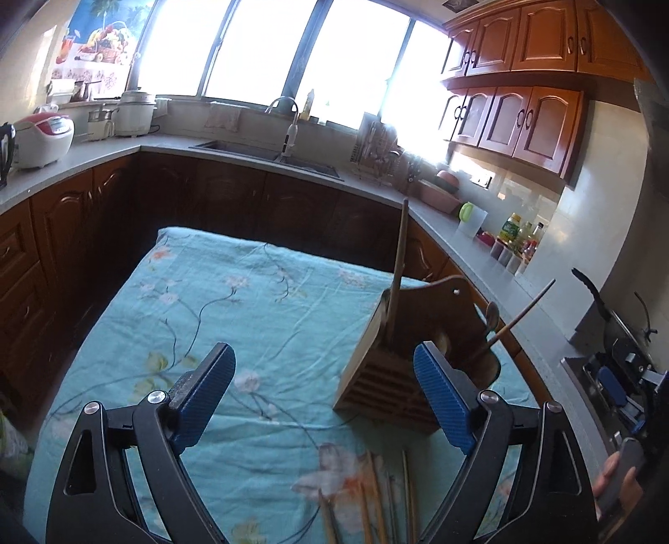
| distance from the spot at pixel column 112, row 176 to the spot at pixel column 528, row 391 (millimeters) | 1596 |
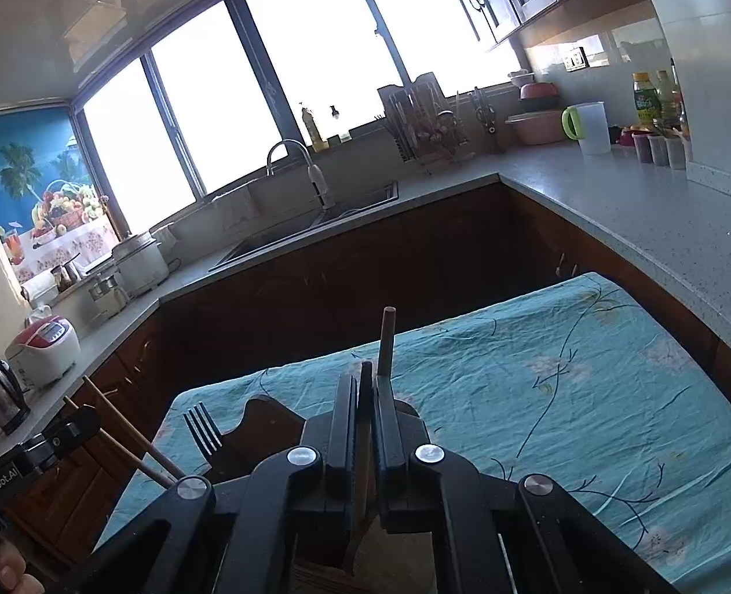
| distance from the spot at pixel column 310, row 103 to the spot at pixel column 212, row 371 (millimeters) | 1389 |
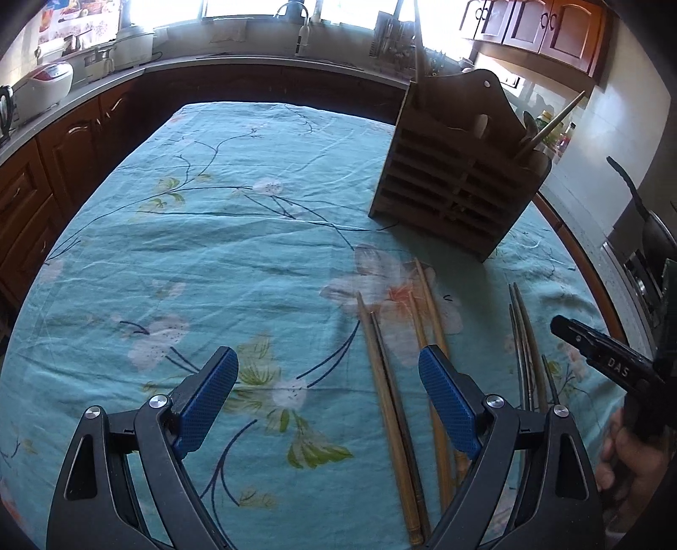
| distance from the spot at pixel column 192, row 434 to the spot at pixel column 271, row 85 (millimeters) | 1262 |
